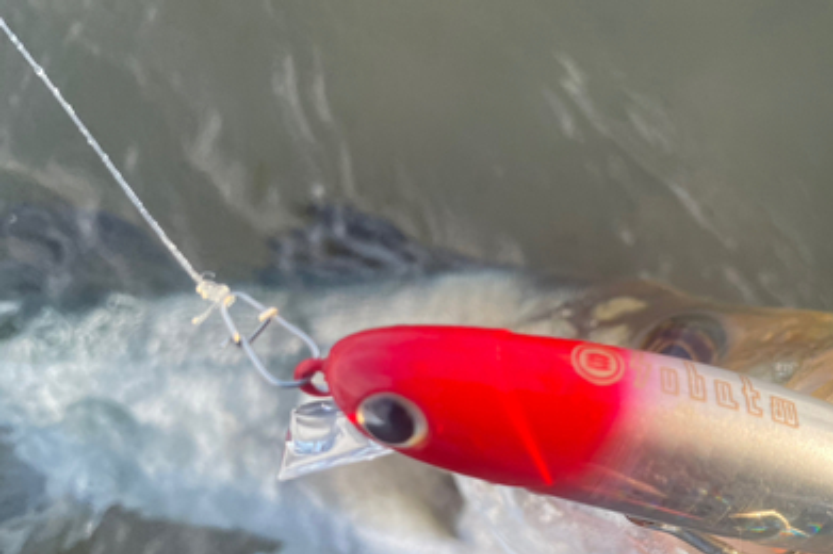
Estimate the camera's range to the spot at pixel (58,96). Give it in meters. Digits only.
0.171
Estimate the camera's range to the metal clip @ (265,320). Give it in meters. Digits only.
0.140
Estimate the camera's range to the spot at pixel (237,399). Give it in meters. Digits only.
0.180
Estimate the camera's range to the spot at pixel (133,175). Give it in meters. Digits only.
0.171
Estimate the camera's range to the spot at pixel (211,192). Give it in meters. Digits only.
0.173
